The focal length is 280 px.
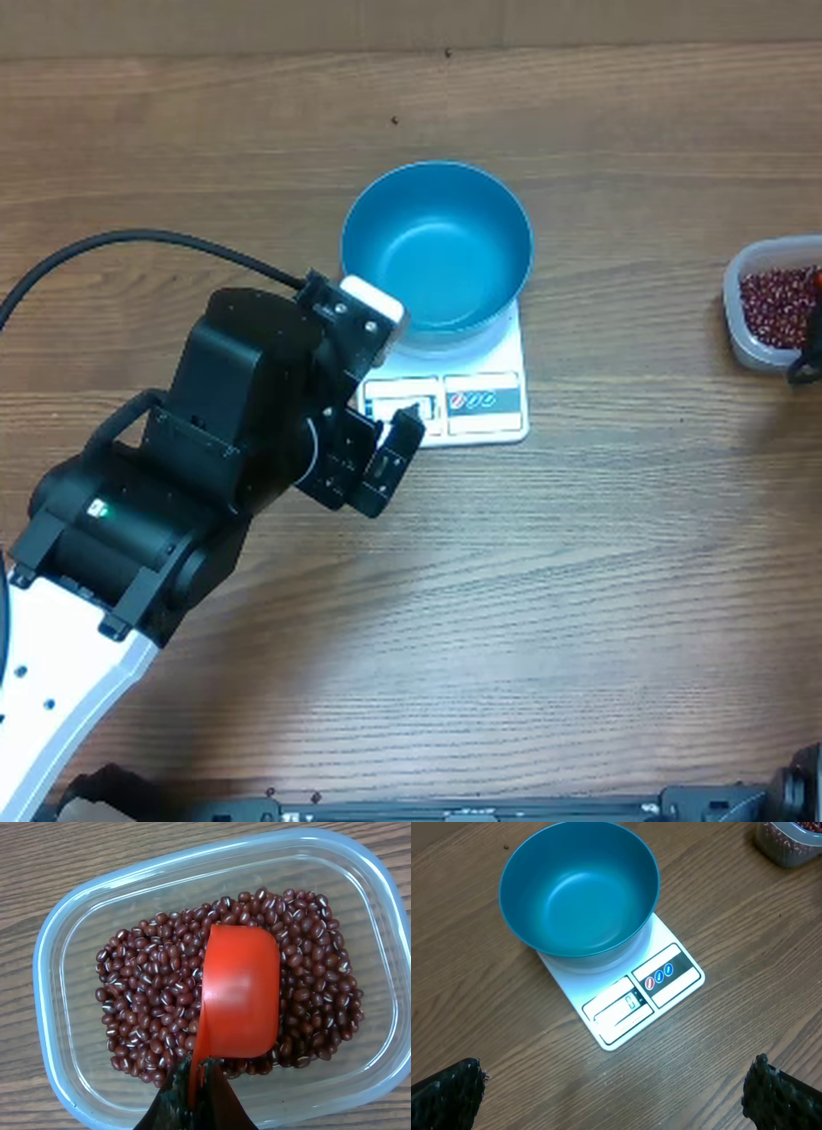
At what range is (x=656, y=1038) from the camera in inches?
13.05

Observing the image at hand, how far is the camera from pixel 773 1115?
0.082 metres

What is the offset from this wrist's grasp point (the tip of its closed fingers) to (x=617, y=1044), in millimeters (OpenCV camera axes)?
(2, 45, 223)

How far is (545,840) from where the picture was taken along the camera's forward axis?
1.029 feet

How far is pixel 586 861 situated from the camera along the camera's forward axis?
351mm

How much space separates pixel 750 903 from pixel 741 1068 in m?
0.220

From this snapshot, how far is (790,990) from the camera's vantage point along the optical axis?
341 mm

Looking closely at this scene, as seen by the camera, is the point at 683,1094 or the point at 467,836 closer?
the point at 683,1094

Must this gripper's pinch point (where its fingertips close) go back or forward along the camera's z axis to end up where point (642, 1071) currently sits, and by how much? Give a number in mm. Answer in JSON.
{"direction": "forward", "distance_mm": 226}

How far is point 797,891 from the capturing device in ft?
1.261

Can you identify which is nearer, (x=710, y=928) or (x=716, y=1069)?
(x=716, y=1069)

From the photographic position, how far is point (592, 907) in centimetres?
34.9

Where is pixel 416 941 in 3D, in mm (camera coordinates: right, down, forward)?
(-285, -49, 394)

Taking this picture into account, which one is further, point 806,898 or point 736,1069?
point 806,898

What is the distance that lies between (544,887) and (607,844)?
0.303ft

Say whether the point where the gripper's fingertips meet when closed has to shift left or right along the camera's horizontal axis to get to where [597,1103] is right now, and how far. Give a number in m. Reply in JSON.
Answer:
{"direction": "left", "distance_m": 0.021}

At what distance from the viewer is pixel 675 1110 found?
12.03 inches

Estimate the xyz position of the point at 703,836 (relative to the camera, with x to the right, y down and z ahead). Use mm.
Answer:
(133, -213, 423)

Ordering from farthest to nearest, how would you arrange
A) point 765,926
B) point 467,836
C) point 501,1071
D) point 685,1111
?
point 467,836
point 765,926
point 501,1071
point 685,1111

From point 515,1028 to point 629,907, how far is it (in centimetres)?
20.7

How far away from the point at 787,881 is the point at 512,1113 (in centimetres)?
46.9

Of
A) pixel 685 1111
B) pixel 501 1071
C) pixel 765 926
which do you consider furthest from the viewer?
pixel 765 926

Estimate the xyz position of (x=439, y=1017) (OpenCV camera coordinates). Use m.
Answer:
(-0.228, 0.053, 0.356)

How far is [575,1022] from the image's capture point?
0.343 metres

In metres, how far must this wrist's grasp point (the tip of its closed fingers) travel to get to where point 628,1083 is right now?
0.240

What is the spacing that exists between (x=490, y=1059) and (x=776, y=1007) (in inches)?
13.88

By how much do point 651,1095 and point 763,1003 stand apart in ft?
0.571
